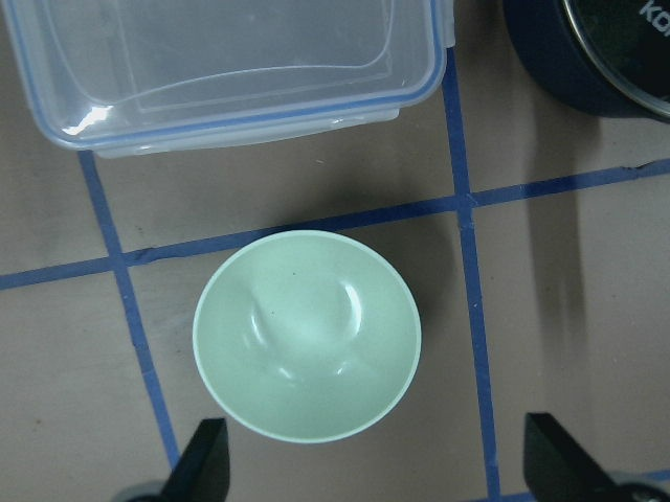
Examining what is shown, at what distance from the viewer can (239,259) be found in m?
0.282

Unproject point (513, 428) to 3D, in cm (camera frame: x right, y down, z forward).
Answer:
(13.1, 13.2, 36.2)

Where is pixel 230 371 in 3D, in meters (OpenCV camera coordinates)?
(-0.068, 0.077, 0.309)

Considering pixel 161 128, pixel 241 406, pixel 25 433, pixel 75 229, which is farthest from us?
pixel 25 433

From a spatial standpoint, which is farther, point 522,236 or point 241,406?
point 522,236

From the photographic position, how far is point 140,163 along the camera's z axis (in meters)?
0.316

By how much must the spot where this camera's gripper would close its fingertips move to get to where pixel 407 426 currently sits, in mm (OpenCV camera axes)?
(41, 73, 202)

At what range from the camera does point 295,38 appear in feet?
0.977

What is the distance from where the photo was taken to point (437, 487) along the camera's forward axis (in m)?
0.374

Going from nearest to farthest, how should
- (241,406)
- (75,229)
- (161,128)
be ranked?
(161,128) < (241,406) < (75,229)

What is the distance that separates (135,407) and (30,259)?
0.128m

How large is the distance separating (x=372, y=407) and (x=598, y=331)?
0.171 meters

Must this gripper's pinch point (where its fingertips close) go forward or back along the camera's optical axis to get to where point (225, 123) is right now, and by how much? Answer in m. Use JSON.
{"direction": "forward", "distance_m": 0.077}

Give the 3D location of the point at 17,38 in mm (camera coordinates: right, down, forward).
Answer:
(-150, -100, 227)

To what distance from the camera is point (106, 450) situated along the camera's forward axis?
366 mm

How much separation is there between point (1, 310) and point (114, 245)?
9.7 centimetres

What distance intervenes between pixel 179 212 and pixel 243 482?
8.35 inches

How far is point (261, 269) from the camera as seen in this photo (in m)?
0.321

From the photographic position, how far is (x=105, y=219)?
1.064 ft

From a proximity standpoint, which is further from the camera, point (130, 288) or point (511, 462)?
point (511, 462)

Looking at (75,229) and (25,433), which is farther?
(25,433)

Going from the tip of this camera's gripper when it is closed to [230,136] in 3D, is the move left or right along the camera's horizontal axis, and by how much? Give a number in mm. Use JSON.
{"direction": "left", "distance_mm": 65}

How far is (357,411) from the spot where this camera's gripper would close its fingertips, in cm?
15.7

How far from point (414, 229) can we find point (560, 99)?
0.121 metres

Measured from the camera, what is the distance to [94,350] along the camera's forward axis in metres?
0.347

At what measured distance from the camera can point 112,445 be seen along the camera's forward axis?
0.365 meters

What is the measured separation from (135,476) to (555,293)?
33.9 centimetres
